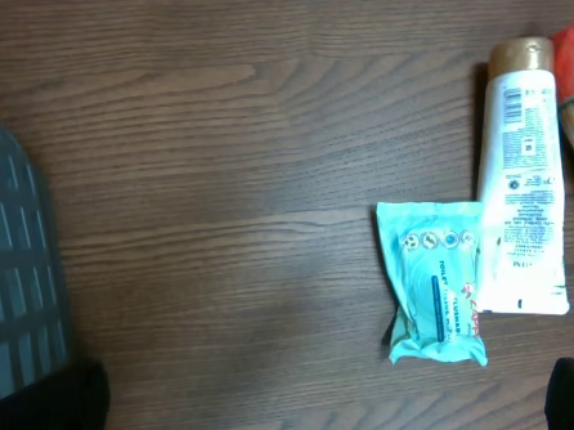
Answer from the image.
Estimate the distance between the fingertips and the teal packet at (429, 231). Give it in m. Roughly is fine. About 0.25 meters straight-line.
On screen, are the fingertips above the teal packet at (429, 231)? No.
